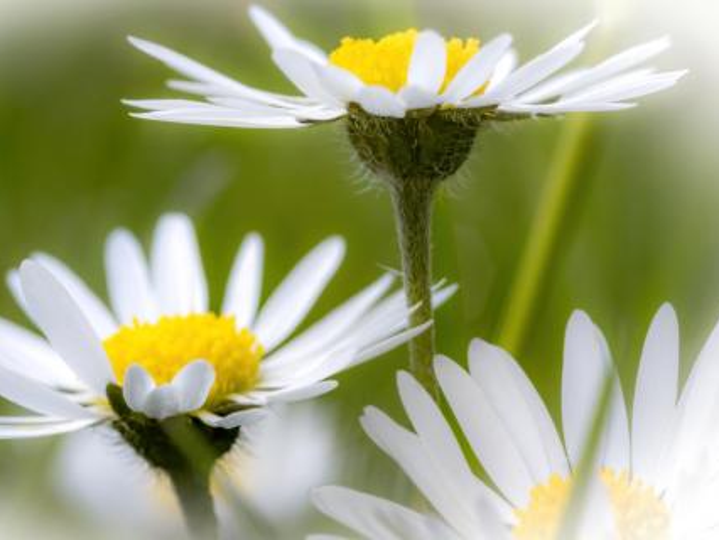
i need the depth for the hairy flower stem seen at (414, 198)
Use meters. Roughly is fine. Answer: 0.09 meters.
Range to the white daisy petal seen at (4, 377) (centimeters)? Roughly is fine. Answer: 8 centimeters.
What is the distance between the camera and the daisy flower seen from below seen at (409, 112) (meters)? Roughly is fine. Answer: 0.08 meters.
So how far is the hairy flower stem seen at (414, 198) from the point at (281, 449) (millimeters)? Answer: 17 millimeters.
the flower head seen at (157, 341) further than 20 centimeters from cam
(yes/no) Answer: No.
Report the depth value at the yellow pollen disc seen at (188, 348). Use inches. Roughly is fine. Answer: 4 inches.
